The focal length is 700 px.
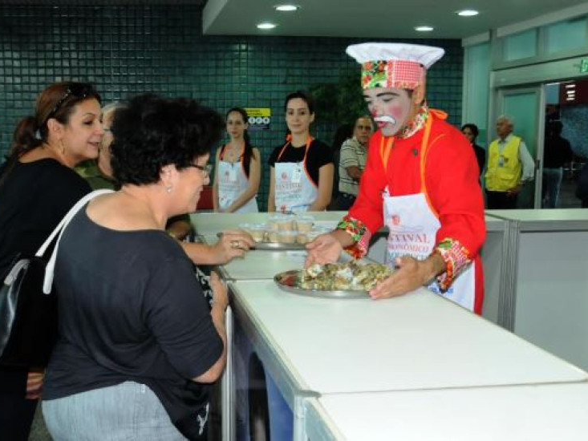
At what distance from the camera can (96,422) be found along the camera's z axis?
4.92ft

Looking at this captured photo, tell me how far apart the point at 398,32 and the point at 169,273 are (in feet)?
26.8

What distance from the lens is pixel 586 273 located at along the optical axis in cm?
410

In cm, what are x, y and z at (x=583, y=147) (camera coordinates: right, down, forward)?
(426, -108, 1024)

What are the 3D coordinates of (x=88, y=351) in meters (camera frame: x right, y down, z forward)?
(-0.43, 0.28, 1.48)

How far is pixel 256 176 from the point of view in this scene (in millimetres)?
5230

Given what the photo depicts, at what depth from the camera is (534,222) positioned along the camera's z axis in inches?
148

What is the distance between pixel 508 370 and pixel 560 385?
105mm

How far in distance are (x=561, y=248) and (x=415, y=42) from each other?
19.7 feet

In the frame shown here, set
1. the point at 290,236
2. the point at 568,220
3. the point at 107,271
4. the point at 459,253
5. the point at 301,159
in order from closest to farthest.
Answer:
1. the point at 107,271
2. the point at 459,253
3. the point at 290,236
4. the point at 568,220
5. the point at 301,159

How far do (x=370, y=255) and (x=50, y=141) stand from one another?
7.62 feet

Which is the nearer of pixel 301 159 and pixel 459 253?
pixel 459 253

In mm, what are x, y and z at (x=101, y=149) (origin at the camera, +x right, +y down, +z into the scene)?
(-845, -311, 3080)

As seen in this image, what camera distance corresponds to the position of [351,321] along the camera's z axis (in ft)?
5.56

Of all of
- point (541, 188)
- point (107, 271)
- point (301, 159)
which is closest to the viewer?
point (107, 271)

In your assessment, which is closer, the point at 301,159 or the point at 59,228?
the point at 59,228

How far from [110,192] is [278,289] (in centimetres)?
62

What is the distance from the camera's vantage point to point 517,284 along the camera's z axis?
157 inches

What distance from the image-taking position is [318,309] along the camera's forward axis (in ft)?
5.93

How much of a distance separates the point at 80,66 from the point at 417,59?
25.1 feet

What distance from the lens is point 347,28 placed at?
8.66m

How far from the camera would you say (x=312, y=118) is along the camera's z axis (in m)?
4.44

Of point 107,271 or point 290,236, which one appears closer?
point 107,271
